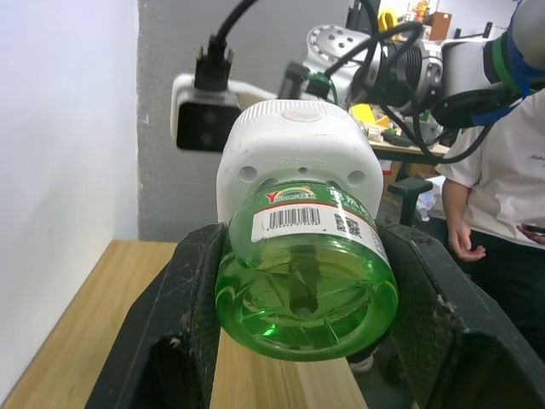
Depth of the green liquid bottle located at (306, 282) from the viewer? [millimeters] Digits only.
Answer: 72
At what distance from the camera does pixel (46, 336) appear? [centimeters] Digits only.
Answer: 32.4
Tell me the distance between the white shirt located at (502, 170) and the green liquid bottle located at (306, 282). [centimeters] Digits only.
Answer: 107.4
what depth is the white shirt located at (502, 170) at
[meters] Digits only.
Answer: 0.925
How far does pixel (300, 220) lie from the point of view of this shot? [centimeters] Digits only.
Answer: 7.1
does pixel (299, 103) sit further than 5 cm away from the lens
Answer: Yes.
